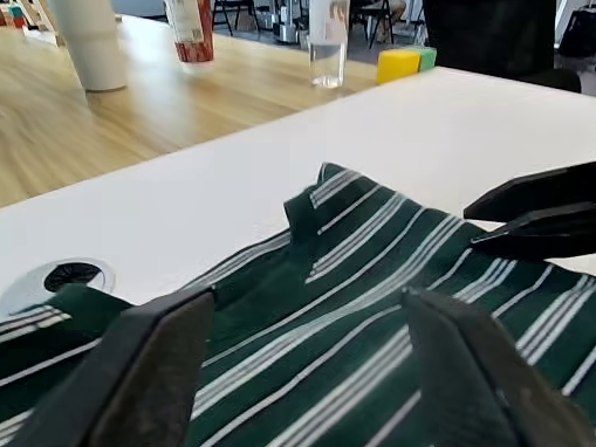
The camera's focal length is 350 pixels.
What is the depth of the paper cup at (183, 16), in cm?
55.2
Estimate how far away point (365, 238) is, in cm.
23.9
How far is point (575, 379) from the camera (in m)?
0.170
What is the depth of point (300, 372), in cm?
17.1
